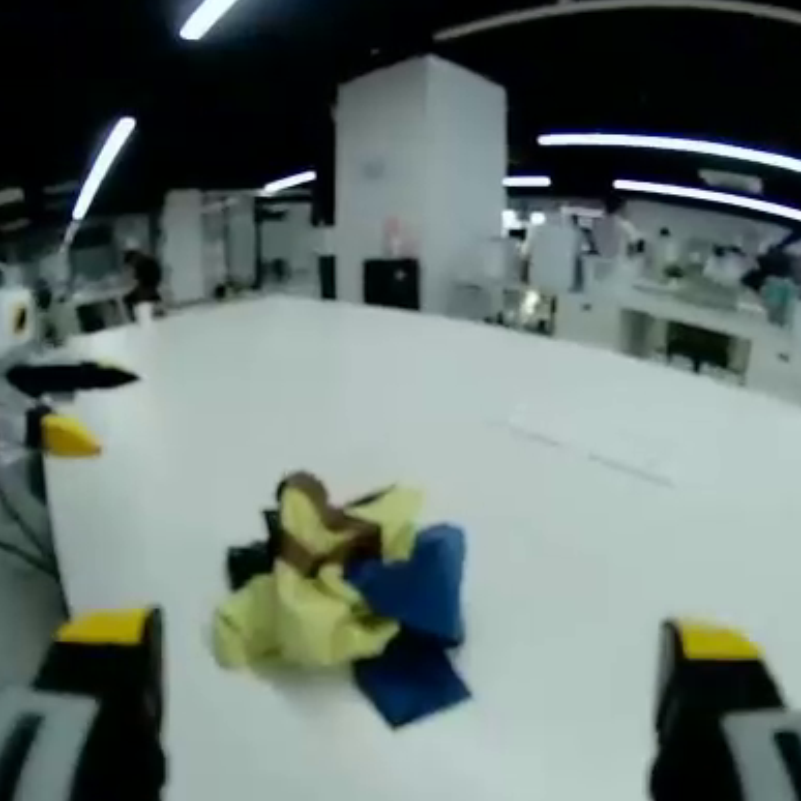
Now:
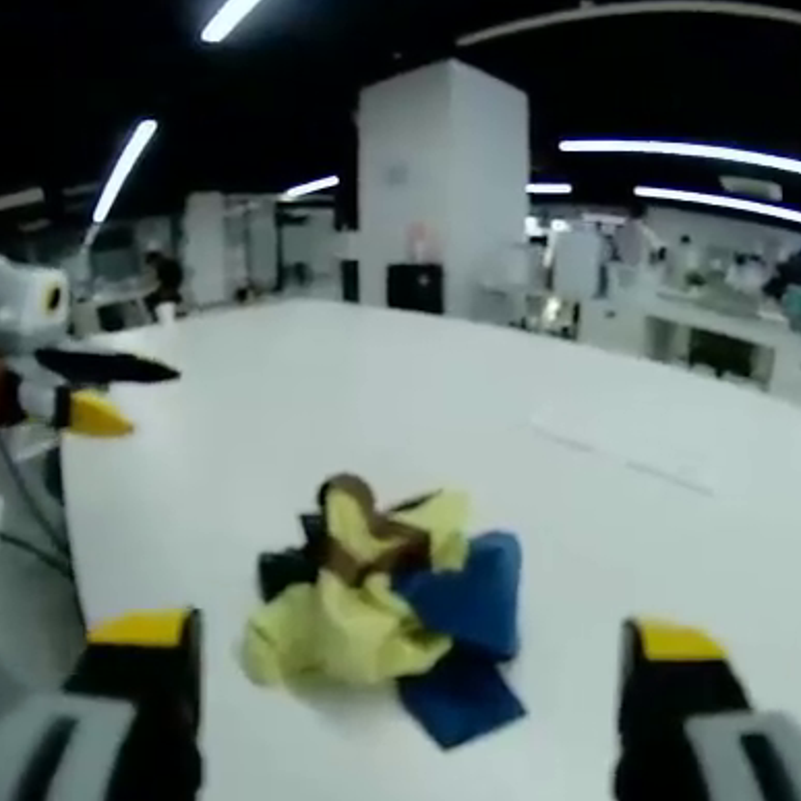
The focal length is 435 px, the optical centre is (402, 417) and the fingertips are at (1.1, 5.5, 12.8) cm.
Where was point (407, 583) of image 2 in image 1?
[358, 573]
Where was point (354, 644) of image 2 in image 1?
[309, 629]
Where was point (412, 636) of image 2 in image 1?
[362, 621]
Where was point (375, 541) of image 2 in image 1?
[329, 534]
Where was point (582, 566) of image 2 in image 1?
[535, 556]
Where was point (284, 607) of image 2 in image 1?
[249, 596]
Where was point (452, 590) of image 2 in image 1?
[399, 579]
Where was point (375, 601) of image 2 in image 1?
[328, 589]
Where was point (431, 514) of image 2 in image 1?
[384, 508]
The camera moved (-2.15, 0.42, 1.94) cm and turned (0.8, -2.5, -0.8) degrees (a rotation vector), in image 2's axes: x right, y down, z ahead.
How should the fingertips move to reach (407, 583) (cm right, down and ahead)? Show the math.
In image 1: (358, 573)
Lens distortion: too large to triangulate
Depth ≈ 25.1 cm
Right of the camera ≈ 0.3 cm
Down from the camera ≈ 10.1 cm
From the fingertips = (right, down, depth) - fingertips = (0.3, 10.1, 25.1) - (1.1, 5.5, 12.8) = (-0.8, 4.6, 12.3) cm
Between the fingers? no
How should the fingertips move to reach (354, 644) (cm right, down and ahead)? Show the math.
In image 1: (309, 629)
Lens distortion: too large to triangulate
Depth ≈ 21.4 cm
Right of the camera ≈ -2.6 cm
Down from the camera ≈ 12.4 cm
From the fingertips = (right, down, depth) - fingertips = (-2.6, 12.4, 21.4) - (1.1, 5.5, 12.8) = (-3.7, 6.9, 8.6) cm
Between the fingers? no
